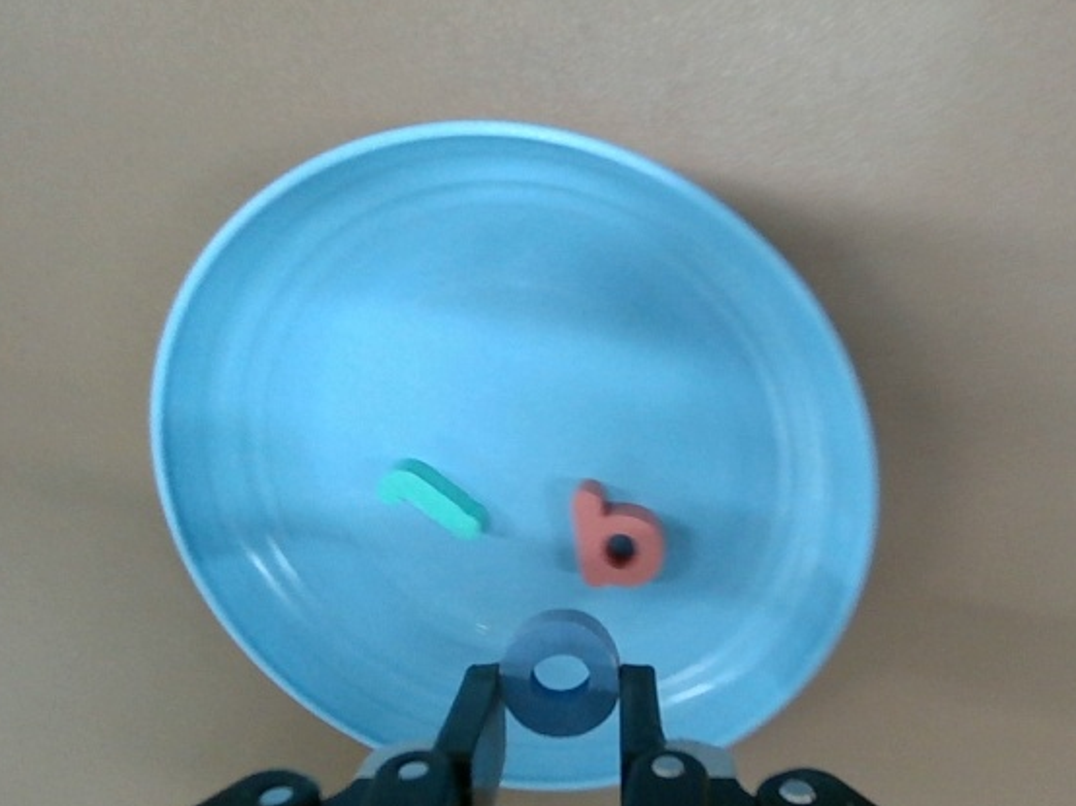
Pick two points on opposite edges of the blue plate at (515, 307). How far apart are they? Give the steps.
Real span ≈ 19.3 cm
Opposite edges: (154, 434), (869, 434)
Span in pixels = 869 − 154 = 715 px
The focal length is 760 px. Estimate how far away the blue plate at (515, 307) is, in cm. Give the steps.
Distance from the camera = focal length × real span / span in pixels = 760 × 19.3 / 715 = 20.5 cm
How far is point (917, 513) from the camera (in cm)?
21.9
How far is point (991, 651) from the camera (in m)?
0.232
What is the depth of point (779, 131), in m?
0.187
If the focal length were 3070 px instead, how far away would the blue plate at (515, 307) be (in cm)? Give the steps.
Distance from the camera = focal length × real span / span in pixels = 3070 × 19.3 / 715 = 82.9 cm
